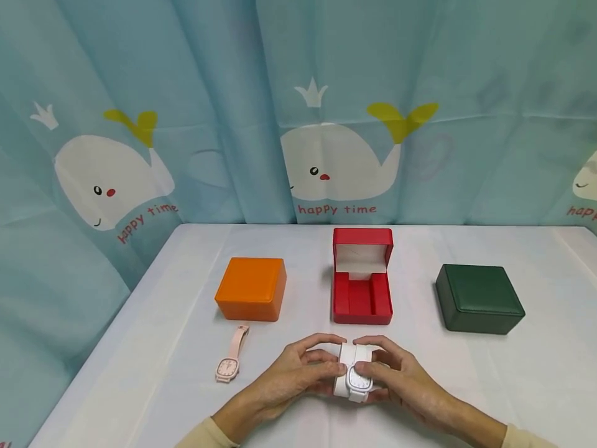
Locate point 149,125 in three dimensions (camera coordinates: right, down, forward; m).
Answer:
(-0.281, -0.208, 0.575)

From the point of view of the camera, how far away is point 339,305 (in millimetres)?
513

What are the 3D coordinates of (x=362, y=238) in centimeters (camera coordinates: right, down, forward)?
(10.8, 2.8, 49.0)

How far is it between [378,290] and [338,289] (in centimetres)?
7.2

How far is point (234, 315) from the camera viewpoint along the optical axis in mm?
543

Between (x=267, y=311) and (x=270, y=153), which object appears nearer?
(x=267, y=311)

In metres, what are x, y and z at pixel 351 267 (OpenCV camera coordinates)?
(0.104, 0.095, 0.567)

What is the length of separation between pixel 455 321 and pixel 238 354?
359mm

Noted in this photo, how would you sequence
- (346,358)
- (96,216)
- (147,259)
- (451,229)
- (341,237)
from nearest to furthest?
1. (346,358)
2. (341,237)
3. (96,216)
4. (451,229)
5. (147,259)

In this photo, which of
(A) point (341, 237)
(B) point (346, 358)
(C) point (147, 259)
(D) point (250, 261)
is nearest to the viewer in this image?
(B) point (346, 358)

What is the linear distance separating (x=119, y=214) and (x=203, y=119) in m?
0.315

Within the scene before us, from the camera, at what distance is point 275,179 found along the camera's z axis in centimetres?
62.4

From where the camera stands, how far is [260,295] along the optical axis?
0.502m

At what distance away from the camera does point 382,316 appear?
0.492m

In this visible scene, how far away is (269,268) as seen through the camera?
0.545m

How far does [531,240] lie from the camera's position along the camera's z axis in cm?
61.2

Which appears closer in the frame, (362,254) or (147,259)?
(362,254)

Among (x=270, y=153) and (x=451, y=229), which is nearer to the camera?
(x=270, y=153)

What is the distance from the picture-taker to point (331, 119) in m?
0.500

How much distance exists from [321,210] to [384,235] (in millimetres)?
228

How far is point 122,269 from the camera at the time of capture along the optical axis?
68.1cm

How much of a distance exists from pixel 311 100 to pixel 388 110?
0.429 feet

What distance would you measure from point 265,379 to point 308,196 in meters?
0.405
